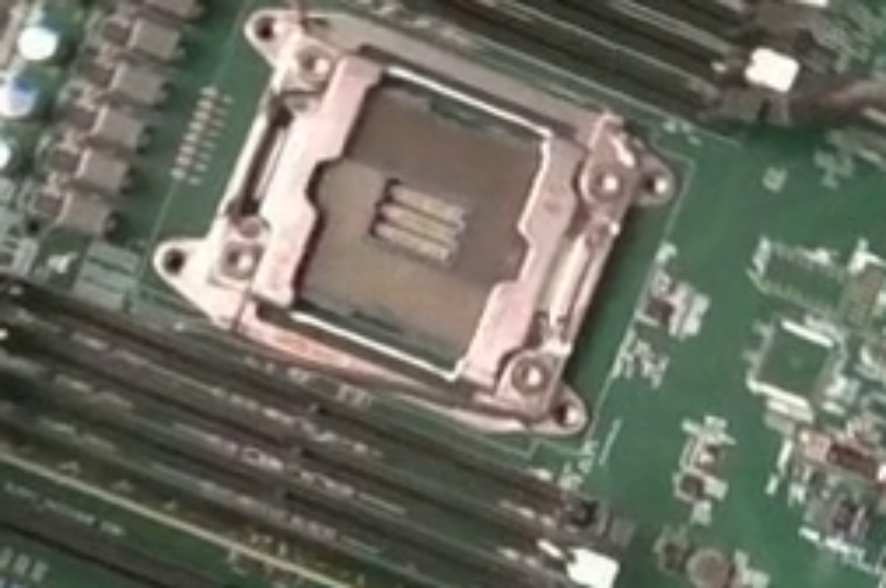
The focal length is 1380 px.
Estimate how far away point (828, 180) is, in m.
0.321
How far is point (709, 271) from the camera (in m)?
0.320
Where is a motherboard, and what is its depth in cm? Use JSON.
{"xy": [285, 288], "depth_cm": 30.9}
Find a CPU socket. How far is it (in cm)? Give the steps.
Position in the image: (425, 208)
Endpoints: (243, 157), (593, 290)
Span in pixels = sqrt((593 - 243)^2 + (290 - 157)^2) = 374 px
Physical span: about 8.5 cm
Distance = focal length * physical span / span in pixels = 1380 * 8.5 / 374 = 31.4 cm
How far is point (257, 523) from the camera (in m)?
0.309
